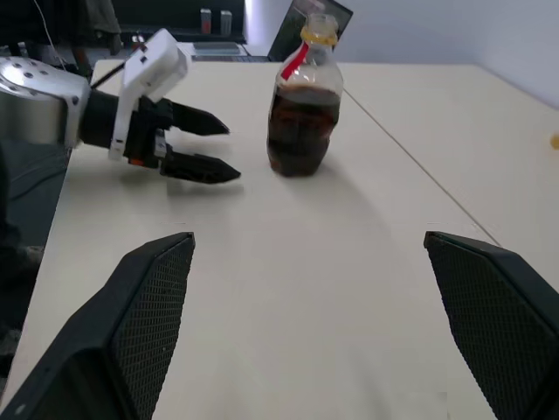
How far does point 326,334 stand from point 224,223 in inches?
4.88

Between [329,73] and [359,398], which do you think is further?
[329,73]

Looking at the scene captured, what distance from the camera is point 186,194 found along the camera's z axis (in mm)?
313

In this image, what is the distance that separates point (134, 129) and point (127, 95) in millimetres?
27

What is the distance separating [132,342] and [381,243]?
10.07 inches

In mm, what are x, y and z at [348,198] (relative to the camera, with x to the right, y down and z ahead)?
(72, -12, 330)

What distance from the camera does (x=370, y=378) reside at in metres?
0.20

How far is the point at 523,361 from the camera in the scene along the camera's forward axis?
63 mm

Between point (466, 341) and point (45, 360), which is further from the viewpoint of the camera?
point (466, 341)

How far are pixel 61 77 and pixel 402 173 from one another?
328 mm

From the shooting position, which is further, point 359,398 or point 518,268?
point 359,398

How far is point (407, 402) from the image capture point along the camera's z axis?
0.643 feet

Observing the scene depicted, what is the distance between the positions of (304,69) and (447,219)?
0.19 metres

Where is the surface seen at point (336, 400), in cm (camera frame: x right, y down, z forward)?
(3.5, 10.8, 19.4)

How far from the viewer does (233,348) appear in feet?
0.69

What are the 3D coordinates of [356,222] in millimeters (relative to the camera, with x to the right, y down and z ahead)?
(73, 11, 306)

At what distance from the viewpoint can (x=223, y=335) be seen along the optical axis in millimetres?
217

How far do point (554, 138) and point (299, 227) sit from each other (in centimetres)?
41.4

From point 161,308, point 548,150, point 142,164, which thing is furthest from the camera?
point 548,150

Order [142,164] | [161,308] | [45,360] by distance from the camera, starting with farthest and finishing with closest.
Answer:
[142,164]
[161,308]
[45,360]

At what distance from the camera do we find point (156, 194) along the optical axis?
310 mm

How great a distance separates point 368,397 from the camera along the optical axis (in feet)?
0.65

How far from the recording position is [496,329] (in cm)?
7.0
